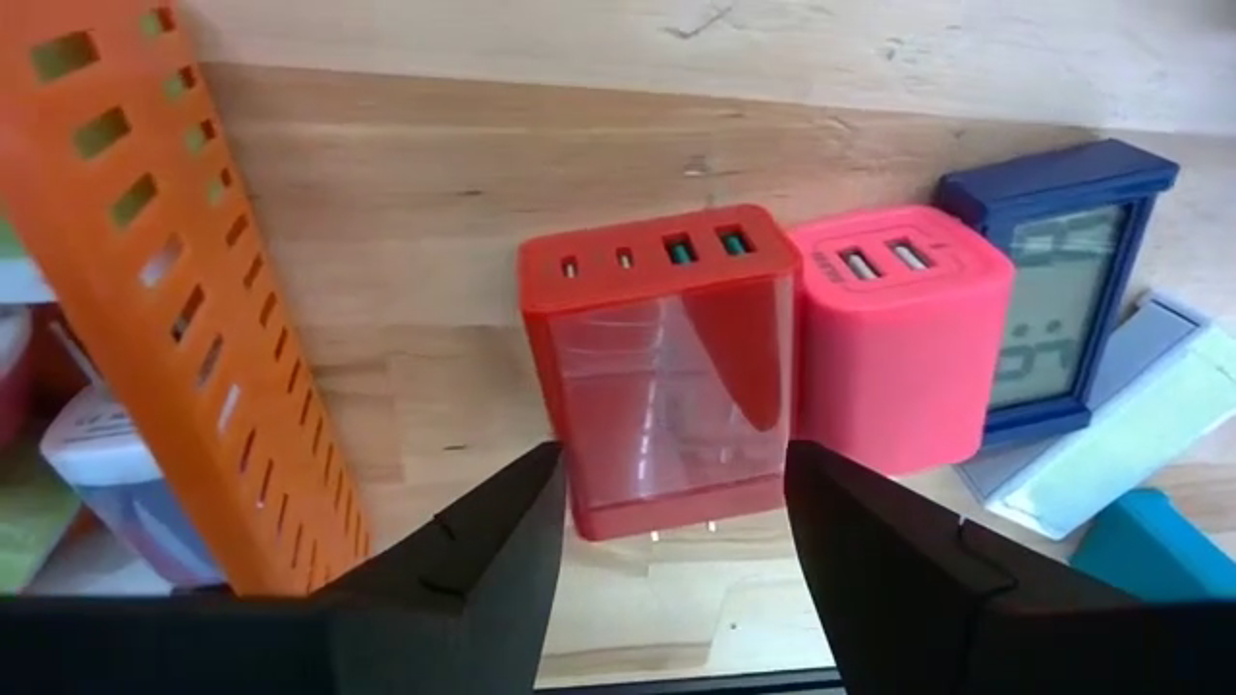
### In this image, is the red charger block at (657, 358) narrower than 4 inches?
Yes

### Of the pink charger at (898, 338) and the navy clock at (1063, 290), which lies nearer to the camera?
The pink charger

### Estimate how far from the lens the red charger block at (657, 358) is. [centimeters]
10.1 centimeters

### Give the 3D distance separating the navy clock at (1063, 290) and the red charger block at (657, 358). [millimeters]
82 millimeters

